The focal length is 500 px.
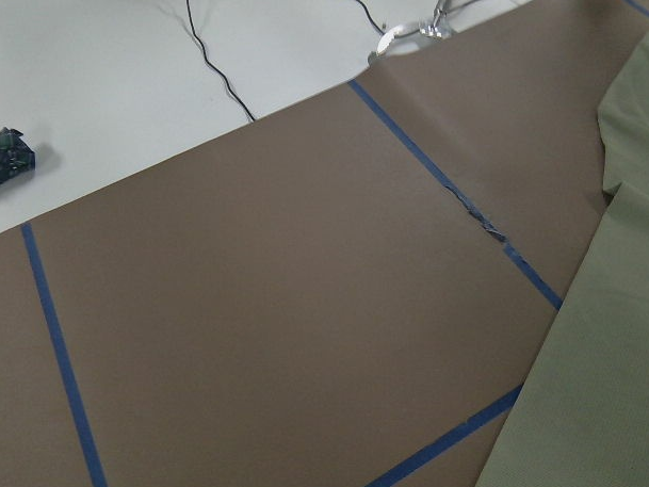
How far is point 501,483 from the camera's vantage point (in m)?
0.320

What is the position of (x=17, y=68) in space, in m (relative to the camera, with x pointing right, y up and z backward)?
(-0.463, 0.264, -0.746)

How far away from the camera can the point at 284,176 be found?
468 mm

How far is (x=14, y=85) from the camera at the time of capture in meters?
0.727

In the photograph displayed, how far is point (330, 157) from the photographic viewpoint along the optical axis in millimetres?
475

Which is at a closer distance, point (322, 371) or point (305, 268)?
point (322, 371)

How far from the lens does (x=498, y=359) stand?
36.4 cm

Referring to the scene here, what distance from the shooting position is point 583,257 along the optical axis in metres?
0.399

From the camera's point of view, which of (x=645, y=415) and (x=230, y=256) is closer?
(x=645, y=415)

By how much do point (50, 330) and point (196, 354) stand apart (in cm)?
13.0

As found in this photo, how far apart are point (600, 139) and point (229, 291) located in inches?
14.22

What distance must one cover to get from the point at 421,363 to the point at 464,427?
5.2 cm

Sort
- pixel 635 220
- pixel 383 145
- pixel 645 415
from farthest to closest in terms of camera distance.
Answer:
pixel 383 145 > pixel 635 220 > pixel 645 415

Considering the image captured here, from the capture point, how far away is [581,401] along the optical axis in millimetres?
342

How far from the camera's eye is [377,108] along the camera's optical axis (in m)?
0.500

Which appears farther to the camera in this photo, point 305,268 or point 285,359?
point 305,268

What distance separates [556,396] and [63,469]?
0.355 metres

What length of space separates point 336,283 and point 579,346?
0.187 meters

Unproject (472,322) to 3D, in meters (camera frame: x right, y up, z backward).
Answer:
(0.114, -0.061, -0.380)

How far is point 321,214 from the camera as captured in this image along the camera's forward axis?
1.454 ft

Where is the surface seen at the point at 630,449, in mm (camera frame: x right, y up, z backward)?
(202, -136, -324)

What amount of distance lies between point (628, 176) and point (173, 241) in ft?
1.326

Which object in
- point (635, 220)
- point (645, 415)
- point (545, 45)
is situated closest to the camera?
point (645, 415)
